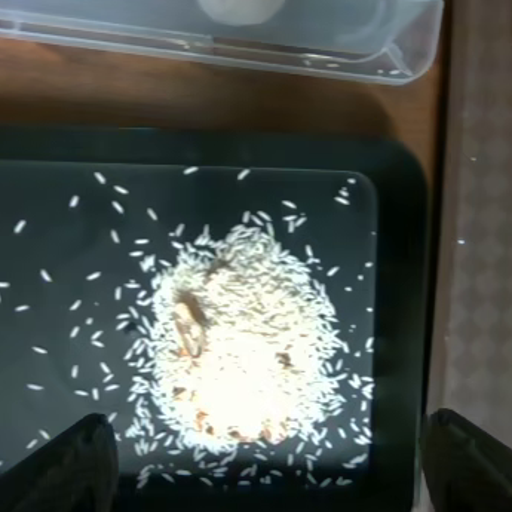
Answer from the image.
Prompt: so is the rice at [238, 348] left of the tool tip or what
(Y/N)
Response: Y.

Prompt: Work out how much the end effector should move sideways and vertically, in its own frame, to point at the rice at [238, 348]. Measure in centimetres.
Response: left: 1.3 / down: 7.1

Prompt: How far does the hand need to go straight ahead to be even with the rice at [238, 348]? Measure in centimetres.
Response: 13.0

